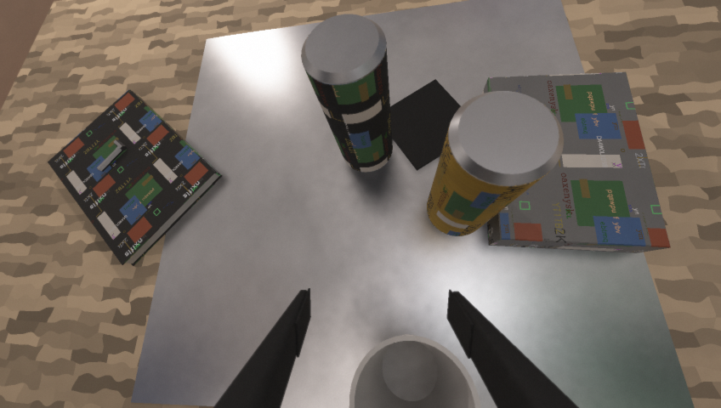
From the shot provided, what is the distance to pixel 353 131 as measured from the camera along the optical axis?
0.206 m

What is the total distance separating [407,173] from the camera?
0.274 m

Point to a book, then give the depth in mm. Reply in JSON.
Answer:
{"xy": [133, 178], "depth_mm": 306}

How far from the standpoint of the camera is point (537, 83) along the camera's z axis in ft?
0.815

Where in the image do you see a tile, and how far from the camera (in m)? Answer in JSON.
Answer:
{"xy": [422, 122], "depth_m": 0.285}

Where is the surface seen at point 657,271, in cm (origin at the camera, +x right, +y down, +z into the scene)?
(24.0, 5.4, 21.9)

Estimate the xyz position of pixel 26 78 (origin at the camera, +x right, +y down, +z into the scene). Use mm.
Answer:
(-501, -188, 408)

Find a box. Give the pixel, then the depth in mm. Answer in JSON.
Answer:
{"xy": [587, 173], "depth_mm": 218}

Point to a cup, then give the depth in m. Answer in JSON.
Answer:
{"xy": [411, 376], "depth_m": 0.217}

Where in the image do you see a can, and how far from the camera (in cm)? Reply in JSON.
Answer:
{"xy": [491, 159], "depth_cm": 12.7}

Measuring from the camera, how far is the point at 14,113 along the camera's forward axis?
1.273ft

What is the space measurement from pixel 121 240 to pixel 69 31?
1.312 feet

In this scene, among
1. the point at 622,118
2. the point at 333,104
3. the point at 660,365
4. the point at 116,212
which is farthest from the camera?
the point at 116,212

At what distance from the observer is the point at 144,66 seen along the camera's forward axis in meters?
0.379

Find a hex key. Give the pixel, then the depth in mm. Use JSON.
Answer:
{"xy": [112, 155], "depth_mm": 314}

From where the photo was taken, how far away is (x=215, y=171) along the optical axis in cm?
29.5

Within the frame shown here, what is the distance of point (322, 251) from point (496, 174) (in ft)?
0.589

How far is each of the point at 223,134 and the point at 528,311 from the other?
1.181 feet

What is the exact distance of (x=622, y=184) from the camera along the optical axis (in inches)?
8.34

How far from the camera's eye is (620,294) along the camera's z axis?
0.714ft

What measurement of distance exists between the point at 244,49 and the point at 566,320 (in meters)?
0.459

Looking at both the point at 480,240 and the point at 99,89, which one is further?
the point at 99,89

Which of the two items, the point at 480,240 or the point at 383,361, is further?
the point at 480,240
